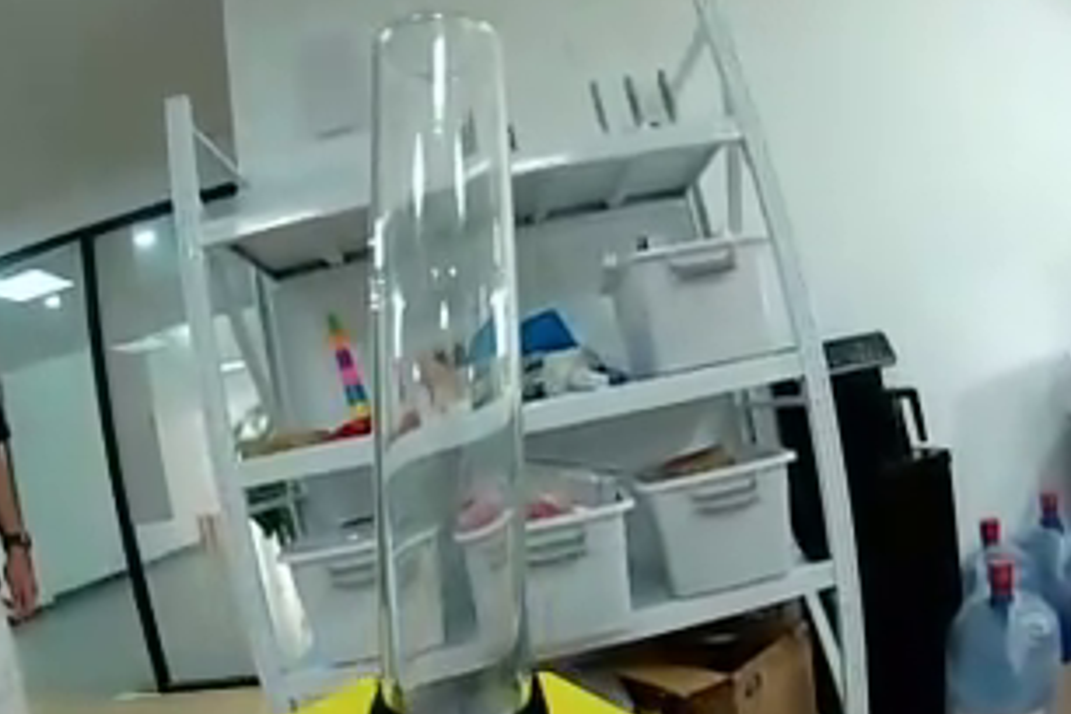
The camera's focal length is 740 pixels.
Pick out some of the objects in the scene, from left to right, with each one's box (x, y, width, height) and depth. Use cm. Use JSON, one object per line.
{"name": "white storage shelf", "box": [203, 119, 539, 157], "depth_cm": 147.0}
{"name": "white storage shelf", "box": [238, 350, 564, 140], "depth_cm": 131.4}
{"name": "white plastic bin", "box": [280, 532, 164, 133], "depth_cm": 130.4}
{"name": "white plastic bin", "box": [458, 490, 176, 168], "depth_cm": 121.1}
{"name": "white plastic bin", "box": [606, 238, 185, 140], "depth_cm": 131.7}
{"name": "white plastic bin", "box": [634, 452, 160, 143], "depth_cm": 128.4}

